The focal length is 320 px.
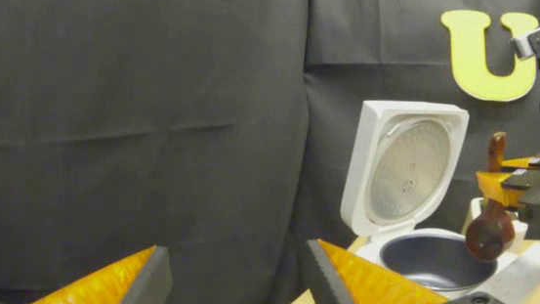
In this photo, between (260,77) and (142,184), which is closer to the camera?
(142,184)

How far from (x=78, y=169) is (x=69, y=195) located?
0.067 m

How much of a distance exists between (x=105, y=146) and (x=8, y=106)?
234 millimetres

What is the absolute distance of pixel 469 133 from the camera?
870 mm

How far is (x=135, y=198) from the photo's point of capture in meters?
0.678

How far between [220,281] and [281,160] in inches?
20.34

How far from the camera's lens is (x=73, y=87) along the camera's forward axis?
50.0 cm

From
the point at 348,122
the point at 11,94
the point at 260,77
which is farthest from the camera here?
the point at 348,122

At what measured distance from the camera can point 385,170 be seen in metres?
0.496

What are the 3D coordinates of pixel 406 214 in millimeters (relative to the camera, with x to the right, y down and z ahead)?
(268, 144, 562)

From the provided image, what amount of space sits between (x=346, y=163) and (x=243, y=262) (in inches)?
20.88

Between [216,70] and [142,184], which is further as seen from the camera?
[216,70]

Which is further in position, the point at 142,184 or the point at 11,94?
the point at 142,184

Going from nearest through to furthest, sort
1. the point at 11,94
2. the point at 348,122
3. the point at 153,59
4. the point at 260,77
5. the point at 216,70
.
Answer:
the point at 11,94
the point at 153,59
the point at 216,70
the point at 260,77
the point at 348,122

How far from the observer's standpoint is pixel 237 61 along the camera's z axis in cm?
86.9

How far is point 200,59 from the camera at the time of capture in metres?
0.763

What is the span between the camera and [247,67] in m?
0.905

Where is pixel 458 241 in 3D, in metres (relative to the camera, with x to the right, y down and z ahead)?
(0.362, 0.204, 0.497)

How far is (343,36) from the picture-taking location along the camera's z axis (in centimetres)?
105.1

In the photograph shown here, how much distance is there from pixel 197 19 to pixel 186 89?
216 millimetres

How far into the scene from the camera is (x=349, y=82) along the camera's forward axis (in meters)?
1.058

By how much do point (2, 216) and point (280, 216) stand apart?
35.64 inches

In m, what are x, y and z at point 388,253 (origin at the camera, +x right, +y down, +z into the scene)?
(0.216, 0.212, 0.512)
